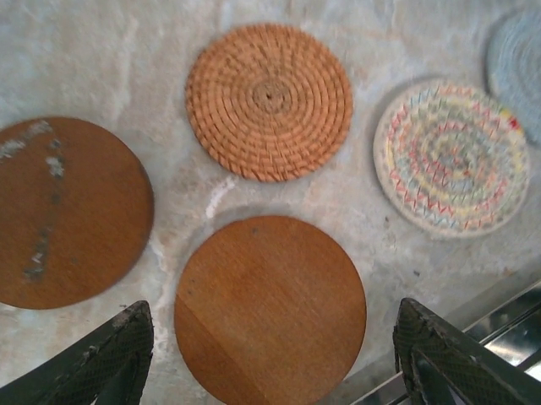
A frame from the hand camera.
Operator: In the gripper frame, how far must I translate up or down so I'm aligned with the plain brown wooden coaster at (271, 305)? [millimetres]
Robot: Down 64 millimetres.
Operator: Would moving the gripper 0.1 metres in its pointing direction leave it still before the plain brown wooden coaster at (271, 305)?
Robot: No.
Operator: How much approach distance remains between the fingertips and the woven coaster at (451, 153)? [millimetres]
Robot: 137 millimetres.
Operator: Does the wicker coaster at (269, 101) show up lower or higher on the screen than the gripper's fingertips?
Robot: Higher.
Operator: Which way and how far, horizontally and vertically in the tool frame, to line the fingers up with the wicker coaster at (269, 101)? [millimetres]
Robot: Left 2 millimetres / up 34 millimetres.
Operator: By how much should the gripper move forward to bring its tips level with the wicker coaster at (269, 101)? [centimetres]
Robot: 14.8 centimetres.
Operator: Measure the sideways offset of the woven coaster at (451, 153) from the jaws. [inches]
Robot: Right 4.6 inches.
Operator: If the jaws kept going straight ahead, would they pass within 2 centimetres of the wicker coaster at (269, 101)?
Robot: No.
